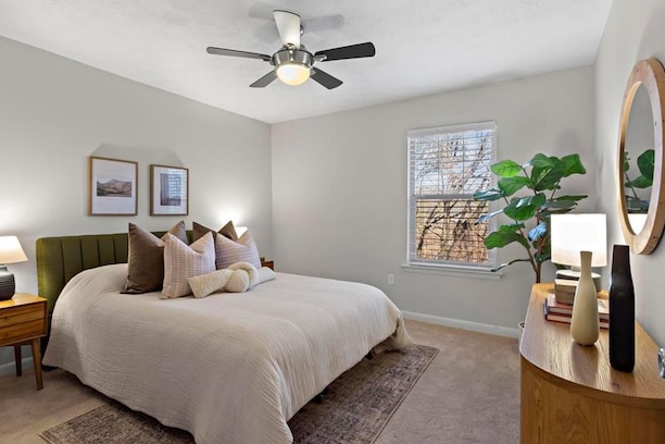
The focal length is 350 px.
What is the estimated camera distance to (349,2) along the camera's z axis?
7.13 feet

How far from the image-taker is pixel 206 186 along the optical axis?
4.20m

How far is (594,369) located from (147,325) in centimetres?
218

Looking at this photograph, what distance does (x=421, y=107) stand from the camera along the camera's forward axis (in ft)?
12.9

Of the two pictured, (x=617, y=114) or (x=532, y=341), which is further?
(x=617, y=114)

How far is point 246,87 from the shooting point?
363 centimetres

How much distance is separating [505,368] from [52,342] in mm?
3469

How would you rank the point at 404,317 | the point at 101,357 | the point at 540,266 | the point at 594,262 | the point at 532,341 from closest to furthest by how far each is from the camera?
the point at 532,341, the point at 594,262, the point at 101,357, the point at 540,266, the point at 404,317

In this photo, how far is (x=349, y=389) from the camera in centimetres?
244

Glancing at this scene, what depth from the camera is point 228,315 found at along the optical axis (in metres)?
2.06

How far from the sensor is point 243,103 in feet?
13.6

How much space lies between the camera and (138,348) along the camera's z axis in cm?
209

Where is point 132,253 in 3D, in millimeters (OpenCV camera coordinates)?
(-1523, 235, 2705)

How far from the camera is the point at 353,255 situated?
444cm

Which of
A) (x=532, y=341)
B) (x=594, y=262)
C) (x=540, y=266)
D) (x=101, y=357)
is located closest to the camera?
(x=532, y=341)

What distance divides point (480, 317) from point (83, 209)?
3.90 m

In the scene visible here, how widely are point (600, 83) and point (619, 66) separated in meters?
0.82

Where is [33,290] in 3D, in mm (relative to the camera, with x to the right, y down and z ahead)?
(-2377, 539, 2835)

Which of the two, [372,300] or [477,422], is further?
[372,300]

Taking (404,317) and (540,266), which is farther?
(404,317)

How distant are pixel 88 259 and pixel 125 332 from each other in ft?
3.99

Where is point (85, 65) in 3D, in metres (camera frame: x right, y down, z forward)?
(-2.16, -1.36, 3.10)

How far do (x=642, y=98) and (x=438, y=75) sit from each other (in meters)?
2.04
